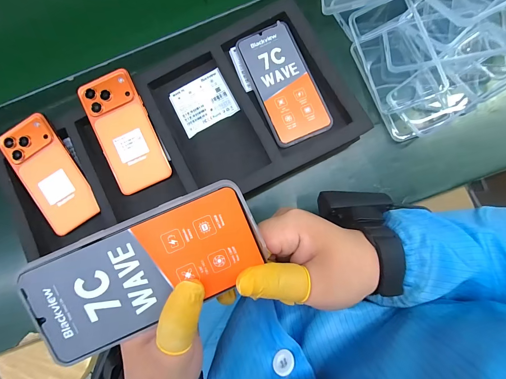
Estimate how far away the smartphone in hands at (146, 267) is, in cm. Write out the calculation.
Edges: (34, 322), (254, 221)
Physical size: about 17.4 cm
Size in the image = sqrt((254 - 34)^2 + (322 - 221)^2) = 242 px
Focal length: about 260 px
Distance = focal length * physical size / size in the image = 260 * 17.4 / 242 = 18.7 cm
